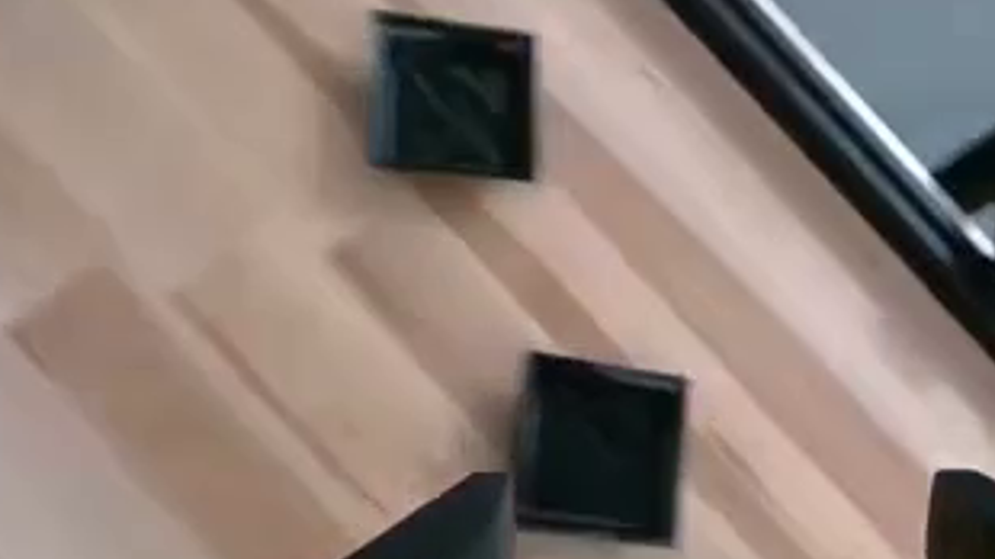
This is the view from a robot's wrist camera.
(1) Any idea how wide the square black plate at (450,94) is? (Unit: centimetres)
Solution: Approx. 5.9 centimetres
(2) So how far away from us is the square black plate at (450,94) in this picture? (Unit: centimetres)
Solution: Approx. 38.7 centimetres
